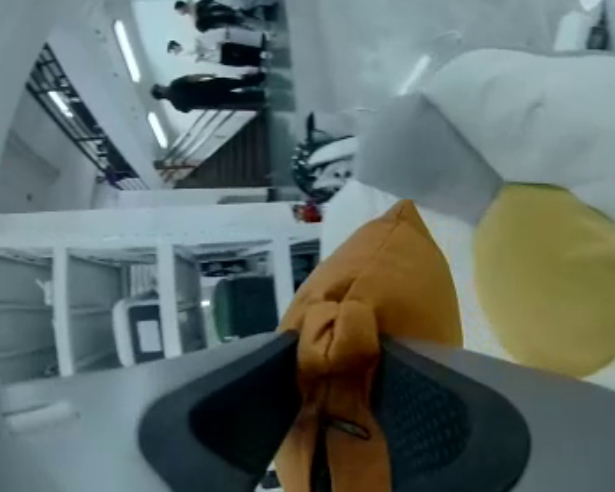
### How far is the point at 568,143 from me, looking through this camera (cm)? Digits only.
27.6

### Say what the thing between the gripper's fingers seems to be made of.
It seems to be made of fabric.

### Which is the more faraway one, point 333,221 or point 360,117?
point 360,117

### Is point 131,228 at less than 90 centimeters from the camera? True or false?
false

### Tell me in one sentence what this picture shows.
A robot-style gripper is holding a soft orange item near some cushions and a white shelving unit in a large indoor room.

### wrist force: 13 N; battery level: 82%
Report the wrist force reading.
13 N

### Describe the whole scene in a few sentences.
The view is turned on its side and shows a dark two-fingered gripper pinching something soft and orange. Grey, yellow and white cushion-like items lie nearby, and a white shelving unit with open compartments stands beside them. A few people are standing in the background of a brightly lit indoor space.

